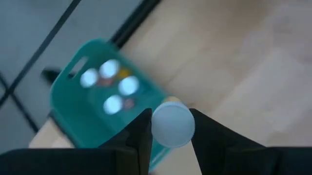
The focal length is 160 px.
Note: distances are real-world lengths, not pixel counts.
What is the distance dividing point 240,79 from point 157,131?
0.714 ft

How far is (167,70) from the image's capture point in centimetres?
28.8

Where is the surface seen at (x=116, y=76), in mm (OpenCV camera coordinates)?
(-79, -24, 307)

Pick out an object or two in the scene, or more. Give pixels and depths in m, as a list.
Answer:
- white-capped orange pill bottle (173, 125): 0.090 m
- teal plastic bin (73, 121): 0.261 m

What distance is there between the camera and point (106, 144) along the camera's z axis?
2.40 inches

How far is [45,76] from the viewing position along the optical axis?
11.91 inches

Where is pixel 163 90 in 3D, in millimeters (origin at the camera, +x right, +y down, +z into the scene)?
(11, 3, 288)

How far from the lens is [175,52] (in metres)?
0.286

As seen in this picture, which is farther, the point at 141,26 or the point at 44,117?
the point at 44,117

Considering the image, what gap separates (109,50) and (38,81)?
159.8 centimetres

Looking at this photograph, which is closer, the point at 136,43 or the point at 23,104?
the point at 136,43

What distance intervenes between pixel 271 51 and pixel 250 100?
8.4 cm

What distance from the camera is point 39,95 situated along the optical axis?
57.20 inches

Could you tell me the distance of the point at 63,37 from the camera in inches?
55.99

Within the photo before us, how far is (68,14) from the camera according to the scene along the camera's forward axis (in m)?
1.425

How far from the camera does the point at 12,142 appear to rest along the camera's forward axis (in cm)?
150.9

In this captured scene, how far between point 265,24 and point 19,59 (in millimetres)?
2037

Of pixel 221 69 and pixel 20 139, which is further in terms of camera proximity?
pixel 20 139
